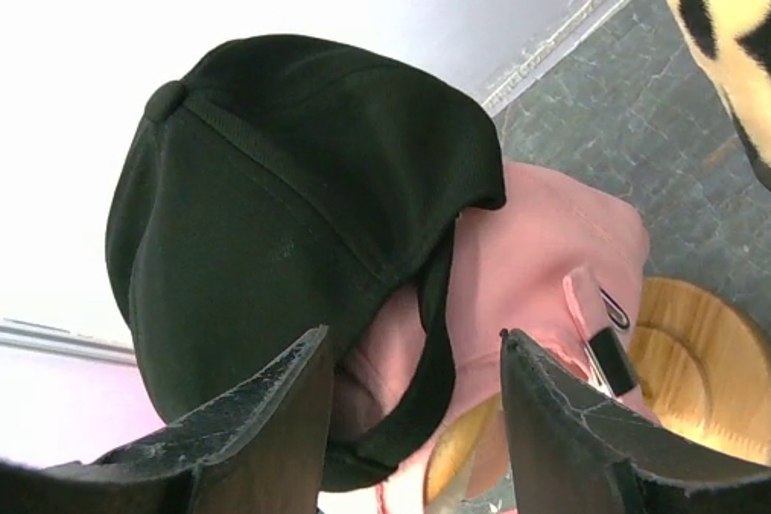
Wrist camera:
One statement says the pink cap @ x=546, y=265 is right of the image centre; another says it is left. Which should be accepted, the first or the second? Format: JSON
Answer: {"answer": "the first"}
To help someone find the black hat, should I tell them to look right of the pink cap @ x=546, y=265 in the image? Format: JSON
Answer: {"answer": "no"}
